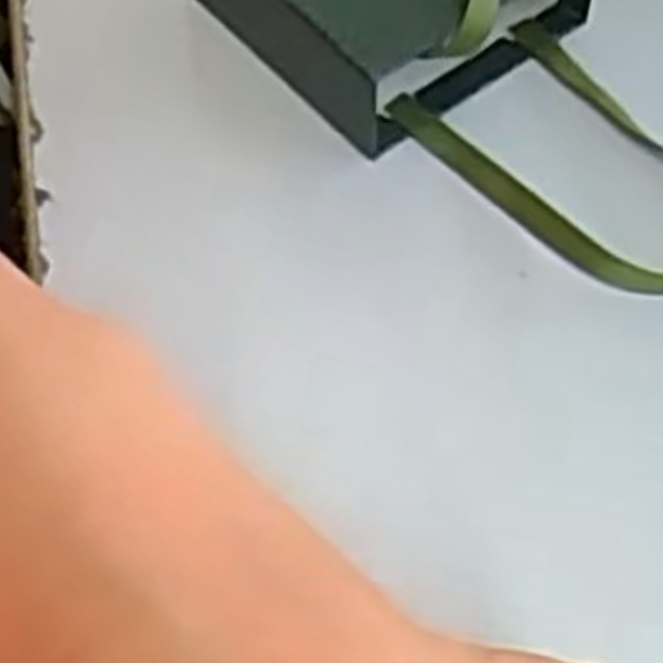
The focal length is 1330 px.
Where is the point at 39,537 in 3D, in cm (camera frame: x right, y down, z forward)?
(-4.6, 3.3, 21.8)

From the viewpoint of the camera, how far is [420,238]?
0.391 meters

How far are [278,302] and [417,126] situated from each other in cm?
6.8

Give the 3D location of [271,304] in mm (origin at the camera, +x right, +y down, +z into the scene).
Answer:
(-18, -8, 412)

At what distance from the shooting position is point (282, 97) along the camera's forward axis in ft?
1.342

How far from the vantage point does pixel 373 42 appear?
36.4 centimetres

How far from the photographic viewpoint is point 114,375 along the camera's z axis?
246 millimetres

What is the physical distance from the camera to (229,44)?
41.7cm

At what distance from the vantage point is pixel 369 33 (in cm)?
36.7

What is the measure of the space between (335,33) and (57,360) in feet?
0.513

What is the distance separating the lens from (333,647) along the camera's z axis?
0.207 metres

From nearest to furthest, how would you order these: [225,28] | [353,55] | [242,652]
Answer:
[242,652]
[353,55]
[225,28]

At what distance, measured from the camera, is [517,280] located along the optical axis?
379 mm

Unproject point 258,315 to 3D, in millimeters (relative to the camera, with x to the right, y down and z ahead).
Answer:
(-22, -5, 414)

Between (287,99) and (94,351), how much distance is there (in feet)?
0.575

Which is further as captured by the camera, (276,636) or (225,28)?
(225,28)

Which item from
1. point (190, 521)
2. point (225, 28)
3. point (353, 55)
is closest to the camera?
point (190, 521)

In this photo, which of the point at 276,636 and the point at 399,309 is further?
the point at 399,309

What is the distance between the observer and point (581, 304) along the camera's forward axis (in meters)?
0.374

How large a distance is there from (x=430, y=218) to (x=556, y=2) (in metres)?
0.088

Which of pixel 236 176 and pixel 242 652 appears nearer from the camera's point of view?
pixel 242 652

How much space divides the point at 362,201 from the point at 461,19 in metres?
0.063

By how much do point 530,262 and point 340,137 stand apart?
2.68 inches
